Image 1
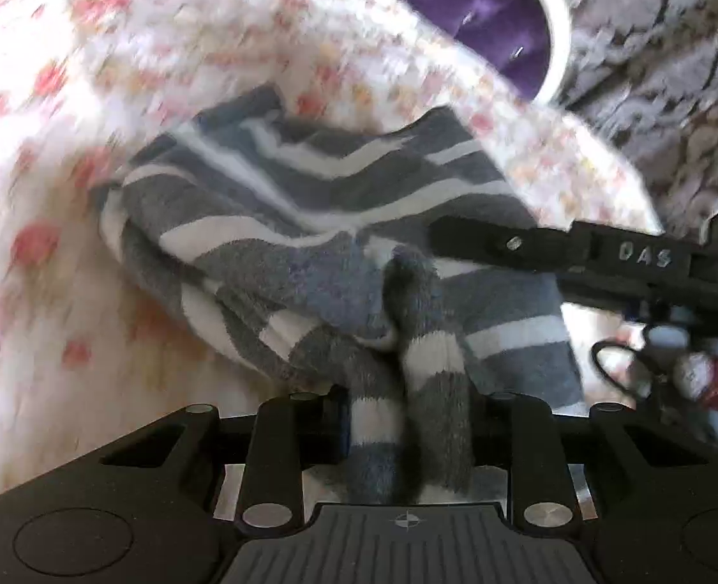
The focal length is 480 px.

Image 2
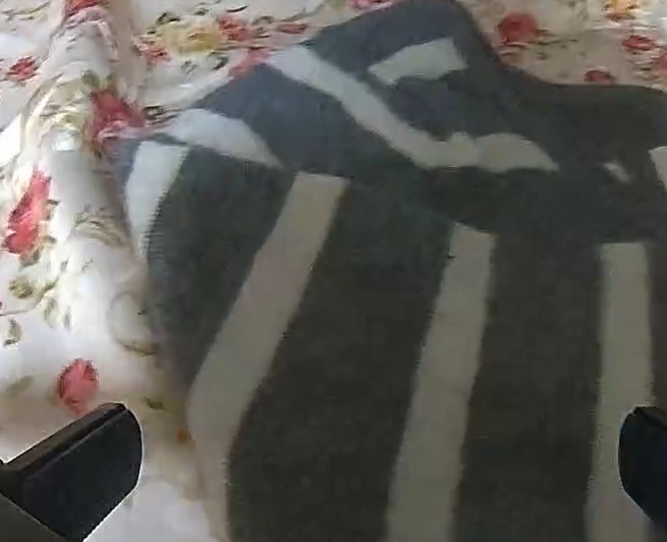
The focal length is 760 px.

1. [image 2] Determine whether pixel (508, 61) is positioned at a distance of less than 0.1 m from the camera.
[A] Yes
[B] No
B
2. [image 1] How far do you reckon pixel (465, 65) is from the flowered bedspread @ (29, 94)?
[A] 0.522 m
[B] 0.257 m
A
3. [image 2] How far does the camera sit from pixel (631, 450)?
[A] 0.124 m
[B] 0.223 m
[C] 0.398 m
A
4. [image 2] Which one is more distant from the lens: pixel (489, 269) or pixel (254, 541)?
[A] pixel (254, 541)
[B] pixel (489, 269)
B
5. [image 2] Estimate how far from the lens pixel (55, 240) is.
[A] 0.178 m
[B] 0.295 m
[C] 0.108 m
A
